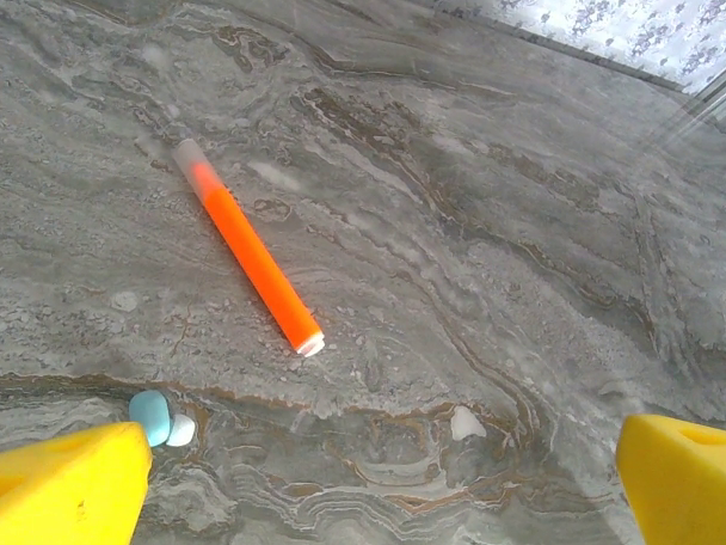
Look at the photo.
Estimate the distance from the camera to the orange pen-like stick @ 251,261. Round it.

roughly 24 cm

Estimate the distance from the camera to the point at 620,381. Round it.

roughly 31 cm

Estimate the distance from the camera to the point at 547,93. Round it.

roughly 49 cm

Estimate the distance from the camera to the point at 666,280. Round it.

roughly 40 cm

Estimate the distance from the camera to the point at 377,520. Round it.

roughly 21 cm

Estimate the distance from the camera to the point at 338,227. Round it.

roughly 28 cm

